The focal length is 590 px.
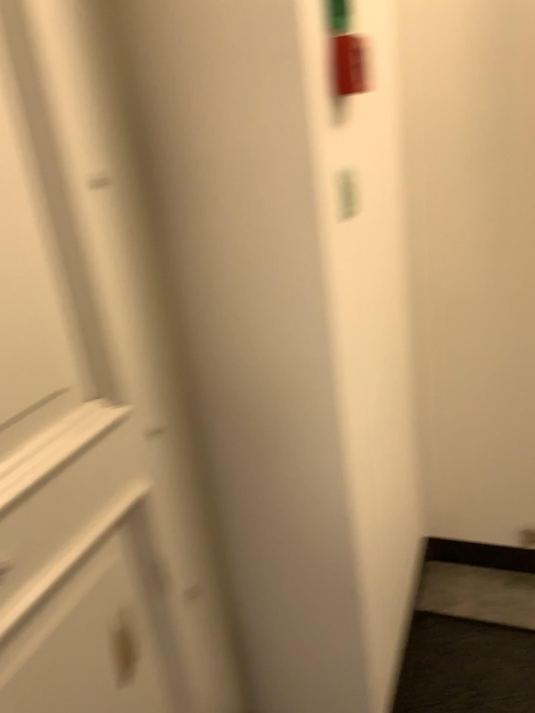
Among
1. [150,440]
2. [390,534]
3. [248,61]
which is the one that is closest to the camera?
[248,61]

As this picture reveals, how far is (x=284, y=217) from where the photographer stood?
98 centimetres

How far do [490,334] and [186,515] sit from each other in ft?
3.39

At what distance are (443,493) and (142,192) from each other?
142 centimetres

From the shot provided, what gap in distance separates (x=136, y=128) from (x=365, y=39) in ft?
1.49

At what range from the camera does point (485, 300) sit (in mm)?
1635

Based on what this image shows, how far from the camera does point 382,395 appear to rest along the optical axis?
129cm

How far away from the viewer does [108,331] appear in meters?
0.88

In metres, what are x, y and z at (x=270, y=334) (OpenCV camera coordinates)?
(0.01, -0.03, 1.05)

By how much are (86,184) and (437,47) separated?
108cm

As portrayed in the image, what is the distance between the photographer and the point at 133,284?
3.01 ft

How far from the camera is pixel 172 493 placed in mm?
1038

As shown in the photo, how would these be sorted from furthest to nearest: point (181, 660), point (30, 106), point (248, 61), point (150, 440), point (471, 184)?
point (471, 184)
point (181, 660)
point (150, 440)
point (248, 61)
point (30, 106)

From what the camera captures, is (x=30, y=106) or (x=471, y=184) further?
(x=471, y=184)

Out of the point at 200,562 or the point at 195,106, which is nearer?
the point at 195,106

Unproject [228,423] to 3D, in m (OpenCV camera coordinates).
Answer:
(-0.07, 0.15, 1.14)

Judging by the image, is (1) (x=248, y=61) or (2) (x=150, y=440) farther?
(2) (x=150, y=440)

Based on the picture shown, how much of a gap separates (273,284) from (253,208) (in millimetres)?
132

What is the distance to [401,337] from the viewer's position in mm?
1531

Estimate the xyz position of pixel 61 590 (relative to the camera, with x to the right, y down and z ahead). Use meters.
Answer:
(-0.28, 0.33, 0.80)

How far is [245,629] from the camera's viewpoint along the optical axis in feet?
4.49

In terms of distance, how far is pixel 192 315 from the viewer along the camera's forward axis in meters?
1.09

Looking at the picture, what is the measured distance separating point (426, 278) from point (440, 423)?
46cm
